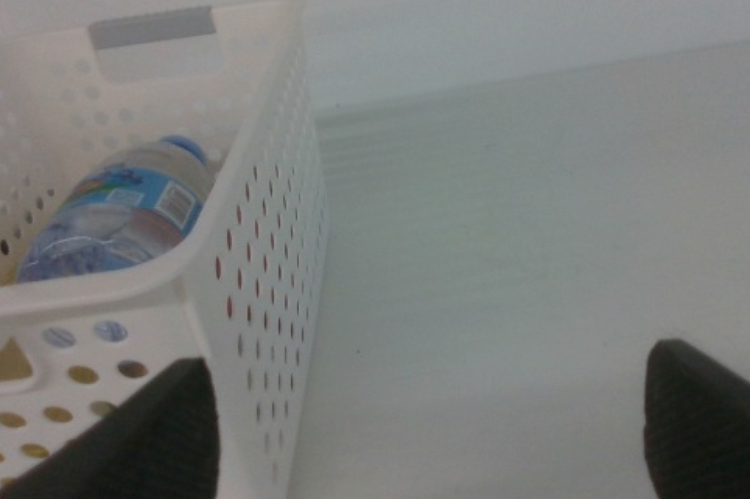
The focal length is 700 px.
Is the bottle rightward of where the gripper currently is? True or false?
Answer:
false
